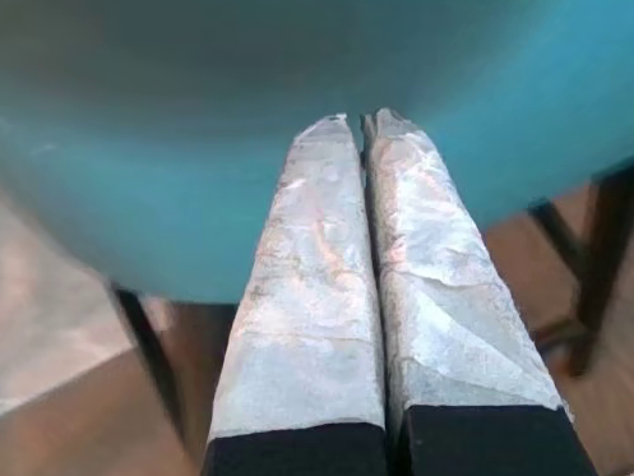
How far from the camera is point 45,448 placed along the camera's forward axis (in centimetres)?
81.4

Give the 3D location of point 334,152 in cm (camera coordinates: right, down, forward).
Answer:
(0.2, -1.2, 11.9)

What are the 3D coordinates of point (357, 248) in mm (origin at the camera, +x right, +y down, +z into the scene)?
(5, 1, 102)

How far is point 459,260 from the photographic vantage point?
0.328 ft

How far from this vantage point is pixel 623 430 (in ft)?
2.749

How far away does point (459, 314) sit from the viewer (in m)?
0.094

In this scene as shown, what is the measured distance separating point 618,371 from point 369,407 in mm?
846

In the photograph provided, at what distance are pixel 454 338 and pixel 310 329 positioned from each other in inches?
0.61

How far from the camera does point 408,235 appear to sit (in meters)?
0.103

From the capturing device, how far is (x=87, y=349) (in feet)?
2.827

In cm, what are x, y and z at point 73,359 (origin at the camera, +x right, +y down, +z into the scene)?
(-25.3, 12.5, 85.7)

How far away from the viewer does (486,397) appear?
8.5 cm

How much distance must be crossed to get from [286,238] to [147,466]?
2.484 feet

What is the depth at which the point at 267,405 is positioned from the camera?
3.28 inches

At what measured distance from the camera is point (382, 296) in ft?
0.325
